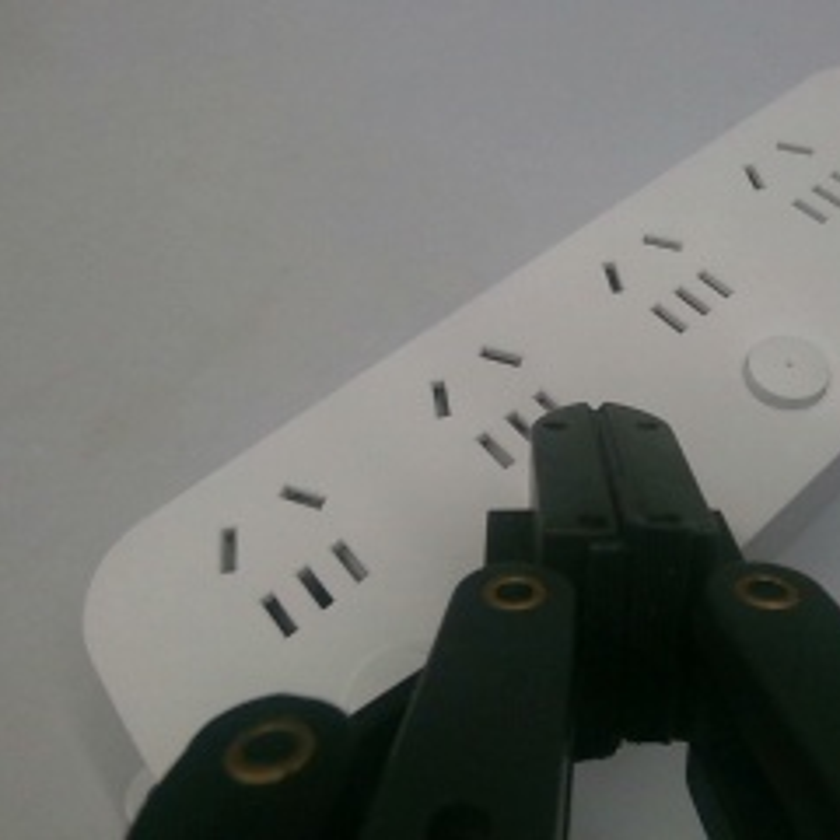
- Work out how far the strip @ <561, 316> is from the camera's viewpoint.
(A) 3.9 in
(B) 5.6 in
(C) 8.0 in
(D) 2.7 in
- (B) 5.6 in
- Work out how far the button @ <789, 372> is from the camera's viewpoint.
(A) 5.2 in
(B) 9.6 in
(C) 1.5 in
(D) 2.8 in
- (A) 5.2 in
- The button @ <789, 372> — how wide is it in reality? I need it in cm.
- 1.5 cm
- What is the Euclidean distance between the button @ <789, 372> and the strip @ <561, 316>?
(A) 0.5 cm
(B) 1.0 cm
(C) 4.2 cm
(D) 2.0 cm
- (C) 4.2 cm
